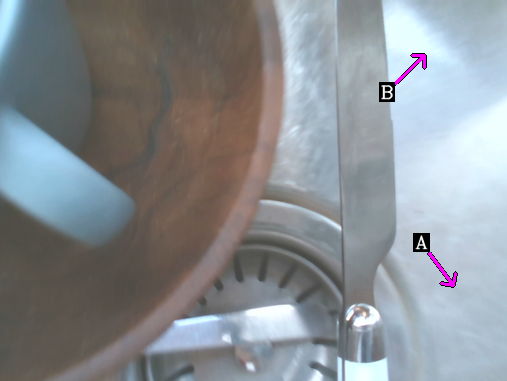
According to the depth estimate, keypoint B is 0.165 m from the camera.
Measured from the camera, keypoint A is 0.159 m away.
